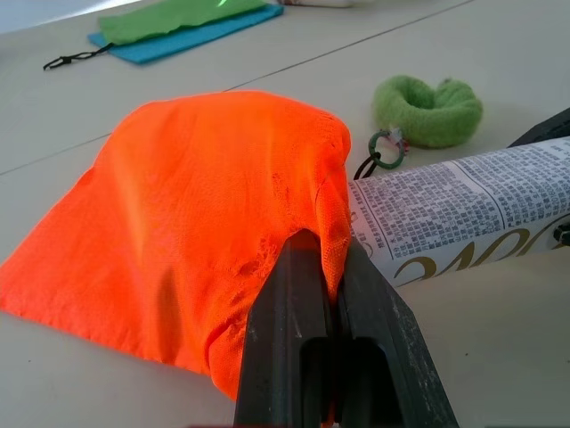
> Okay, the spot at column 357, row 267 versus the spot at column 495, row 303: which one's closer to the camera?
The spot at column 357, row 267.
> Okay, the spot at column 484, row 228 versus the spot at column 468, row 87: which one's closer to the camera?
The spot at column 484, row 228.
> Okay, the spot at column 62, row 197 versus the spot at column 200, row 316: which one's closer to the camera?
The spot at column 200, row 316.
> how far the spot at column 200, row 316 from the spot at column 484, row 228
approx 9.3 centimeters
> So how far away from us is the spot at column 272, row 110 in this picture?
Approximately 11.6 centimeters.
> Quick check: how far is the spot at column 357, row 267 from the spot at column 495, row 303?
It's about 9.0 centimeters.
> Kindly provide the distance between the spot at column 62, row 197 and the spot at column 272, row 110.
Roughly 14.1 centimeters.
